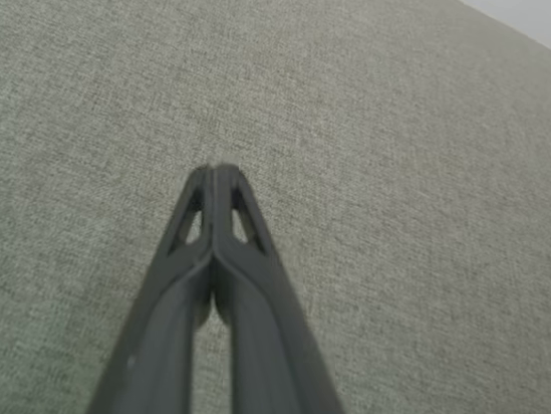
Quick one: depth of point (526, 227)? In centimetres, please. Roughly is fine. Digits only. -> 23
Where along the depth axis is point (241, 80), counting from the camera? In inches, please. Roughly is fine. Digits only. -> 8
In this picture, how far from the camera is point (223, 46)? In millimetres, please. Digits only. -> 198
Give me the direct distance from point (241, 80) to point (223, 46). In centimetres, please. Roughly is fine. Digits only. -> 2
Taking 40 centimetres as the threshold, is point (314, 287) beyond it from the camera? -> No.
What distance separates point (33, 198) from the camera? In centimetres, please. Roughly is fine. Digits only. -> 13
